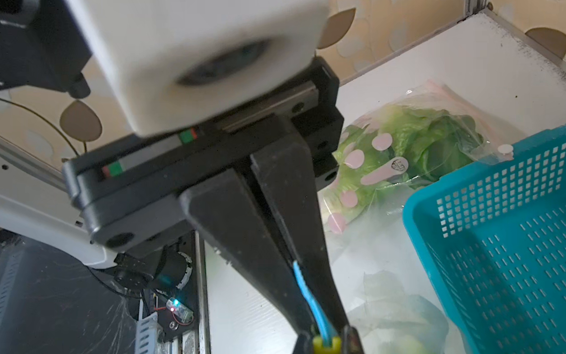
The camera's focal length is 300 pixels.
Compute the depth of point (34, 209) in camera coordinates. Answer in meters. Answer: 0.374 meters
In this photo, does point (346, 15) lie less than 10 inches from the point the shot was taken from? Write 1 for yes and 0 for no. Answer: 0
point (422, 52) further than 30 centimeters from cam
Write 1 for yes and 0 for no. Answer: 1
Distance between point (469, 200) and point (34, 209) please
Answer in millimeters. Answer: 510 millimeters
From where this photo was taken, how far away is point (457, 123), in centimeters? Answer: 35.4 centimeters
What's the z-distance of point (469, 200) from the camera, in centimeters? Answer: 35.8 centimeters
